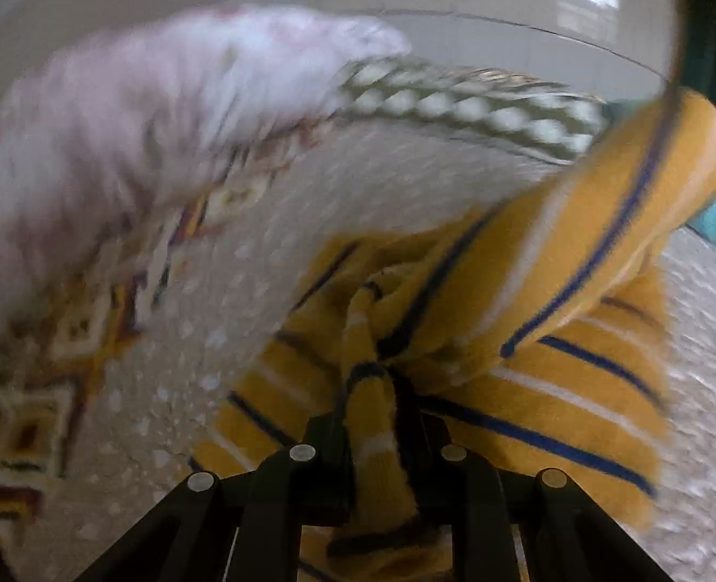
**Question:** Give me the range from the camera to the dotted grey bedspread seen at [215, 308].
[A] 235 mm [B] 79 mm [C] 136 mm [D] 407 mm
**Answer:** A

**Question:** Give me the range from the camera to point [341, 148].
[A] 429 mm [B] 1881 mm [C] 899 mm
**Answer:** A

**Question:** Give me the range from the camera to point [199, 240].
[A] 492 mm [B] 302 mm
**Answer:** B

**Question:** Give me the range from the camera to point [470, 132].
[A] 654 mm [B] 404 mm
**Answer:** B

